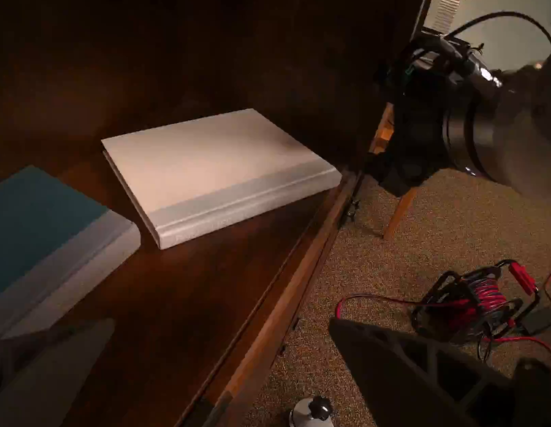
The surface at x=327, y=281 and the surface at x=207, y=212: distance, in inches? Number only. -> 41.6
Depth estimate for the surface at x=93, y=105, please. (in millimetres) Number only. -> 364
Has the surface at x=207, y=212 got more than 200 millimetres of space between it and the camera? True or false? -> True.
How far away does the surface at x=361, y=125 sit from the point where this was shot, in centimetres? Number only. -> 45.7
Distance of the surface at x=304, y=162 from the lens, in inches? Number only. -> 16.7
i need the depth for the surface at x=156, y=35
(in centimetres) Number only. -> 41.5
